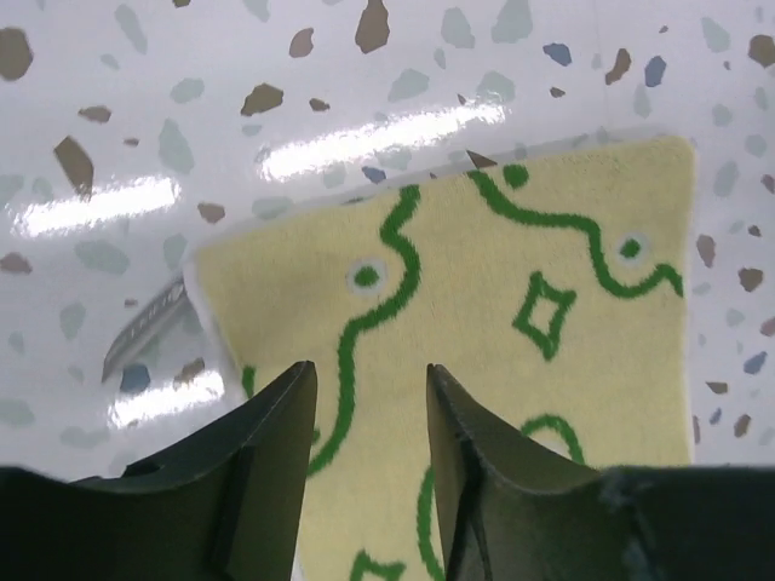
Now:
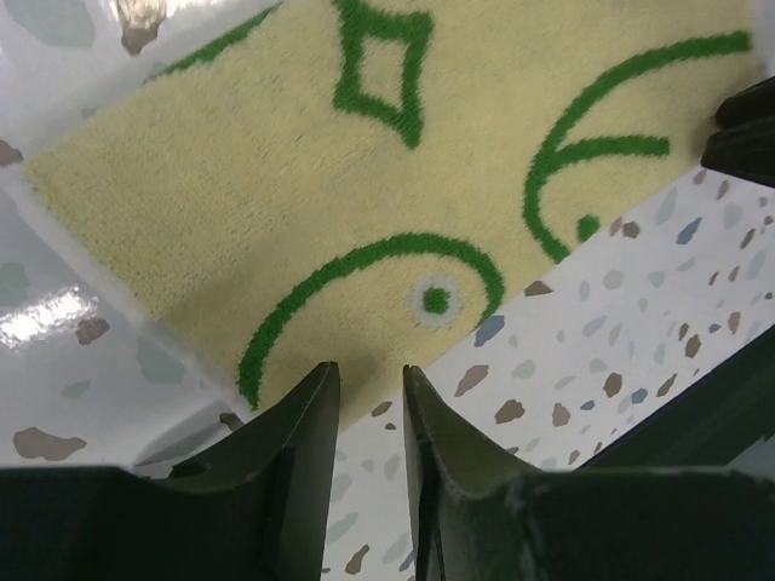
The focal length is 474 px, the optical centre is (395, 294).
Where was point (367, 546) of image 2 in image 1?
out of view
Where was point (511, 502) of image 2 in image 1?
on the gripper
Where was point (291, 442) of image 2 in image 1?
on the gripper
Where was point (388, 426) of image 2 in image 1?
out of view
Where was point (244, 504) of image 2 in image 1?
on the gripper
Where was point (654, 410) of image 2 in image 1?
out of view
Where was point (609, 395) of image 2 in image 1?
out of view
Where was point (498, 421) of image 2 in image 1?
out of view
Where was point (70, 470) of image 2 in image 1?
on the gripper
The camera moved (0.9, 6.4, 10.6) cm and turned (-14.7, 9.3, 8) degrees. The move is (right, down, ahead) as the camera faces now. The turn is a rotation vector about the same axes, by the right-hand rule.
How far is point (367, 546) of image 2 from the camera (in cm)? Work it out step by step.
In image 1: out of view, so can't triangulate
Estimated depth ~ 24.0 cm
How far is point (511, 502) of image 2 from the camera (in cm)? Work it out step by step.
In image 1: it moves with the camera, so can't triangulate
Estimated depth ~ 3.5 cm
